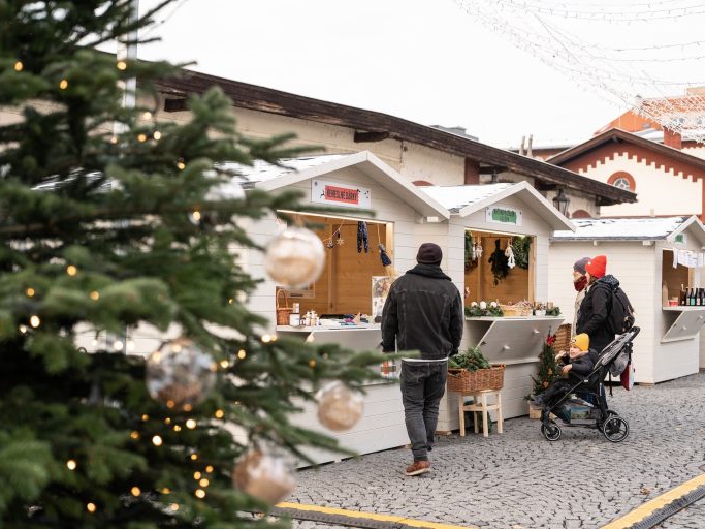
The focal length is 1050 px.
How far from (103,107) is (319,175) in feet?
20.4

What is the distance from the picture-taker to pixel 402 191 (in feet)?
35.5

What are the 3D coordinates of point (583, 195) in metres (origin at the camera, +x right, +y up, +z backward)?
(5.40, 1.60, -24.42)

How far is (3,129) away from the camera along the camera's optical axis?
3.52 m

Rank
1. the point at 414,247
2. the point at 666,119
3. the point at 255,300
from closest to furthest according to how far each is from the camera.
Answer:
the point at 255,300
the point at 414,247
the point at 666,119

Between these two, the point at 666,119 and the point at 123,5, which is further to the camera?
the point at 666,119

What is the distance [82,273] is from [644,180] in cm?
3606

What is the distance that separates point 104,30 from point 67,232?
0.81 m

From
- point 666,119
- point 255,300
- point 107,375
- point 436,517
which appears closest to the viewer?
point 107,375

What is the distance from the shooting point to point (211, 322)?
317 centimetres

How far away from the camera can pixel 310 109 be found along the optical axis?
13.4 metres

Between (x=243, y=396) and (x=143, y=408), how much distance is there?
359 millimetres

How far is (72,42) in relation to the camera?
3.62 meters

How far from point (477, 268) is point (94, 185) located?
38.6 ft

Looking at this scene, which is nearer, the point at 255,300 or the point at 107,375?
the point at 107,375

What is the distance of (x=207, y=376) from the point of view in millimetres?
3174

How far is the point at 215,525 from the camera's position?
3058mm

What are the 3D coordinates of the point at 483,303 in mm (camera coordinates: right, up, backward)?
(1568, -463, -12502)

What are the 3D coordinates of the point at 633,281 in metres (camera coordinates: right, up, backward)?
(4.72, -0.29, -17.58)

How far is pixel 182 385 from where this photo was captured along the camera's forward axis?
3125 millimetres

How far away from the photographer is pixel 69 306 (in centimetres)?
265

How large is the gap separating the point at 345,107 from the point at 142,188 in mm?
11016

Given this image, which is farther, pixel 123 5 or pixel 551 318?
pixel 551 318
